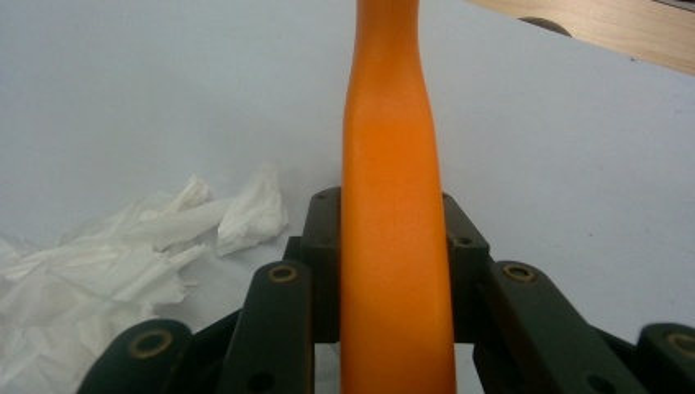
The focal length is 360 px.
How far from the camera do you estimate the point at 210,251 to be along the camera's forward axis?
0.512 feet

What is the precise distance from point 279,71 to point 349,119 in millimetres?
134

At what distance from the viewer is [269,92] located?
0.654ft

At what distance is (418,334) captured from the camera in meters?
0.07

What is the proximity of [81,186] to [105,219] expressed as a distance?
2.19 inches

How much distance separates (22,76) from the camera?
0.20 meters

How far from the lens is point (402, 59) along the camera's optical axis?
93 mm

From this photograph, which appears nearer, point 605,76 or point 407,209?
point 407,209

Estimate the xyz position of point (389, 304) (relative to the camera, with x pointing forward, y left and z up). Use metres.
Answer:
(0.071, -0.008, -0.021)

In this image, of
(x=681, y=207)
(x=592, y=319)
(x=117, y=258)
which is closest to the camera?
(x=117, y=258)

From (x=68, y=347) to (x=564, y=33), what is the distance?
311mm

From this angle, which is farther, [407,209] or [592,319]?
[592,319]

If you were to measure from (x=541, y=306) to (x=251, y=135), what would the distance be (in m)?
0.16

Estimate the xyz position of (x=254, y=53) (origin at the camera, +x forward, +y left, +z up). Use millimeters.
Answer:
(214, 55, 86)

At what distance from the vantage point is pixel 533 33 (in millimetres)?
219

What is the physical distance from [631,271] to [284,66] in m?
0.20

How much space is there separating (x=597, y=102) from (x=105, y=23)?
29.9 cm

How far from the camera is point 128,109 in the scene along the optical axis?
0.637ft

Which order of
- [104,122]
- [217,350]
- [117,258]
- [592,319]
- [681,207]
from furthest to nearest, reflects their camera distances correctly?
[104,122], [681,207], [592,319], [117,258], [217,350]

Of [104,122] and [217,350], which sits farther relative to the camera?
[104,122]

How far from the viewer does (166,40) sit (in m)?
0.22

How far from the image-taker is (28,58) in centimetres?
21.1

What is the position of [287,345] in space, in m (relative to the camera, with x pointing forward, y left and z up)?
(0.053, 0.009, -0.022)
